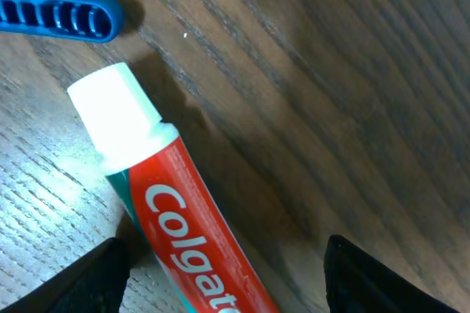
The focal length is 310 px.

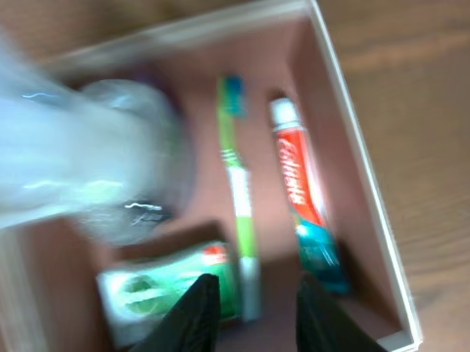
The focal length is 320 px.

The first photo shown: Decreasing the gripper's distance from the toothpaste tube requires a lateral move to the left.
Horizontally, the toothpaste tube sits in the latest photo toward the right.
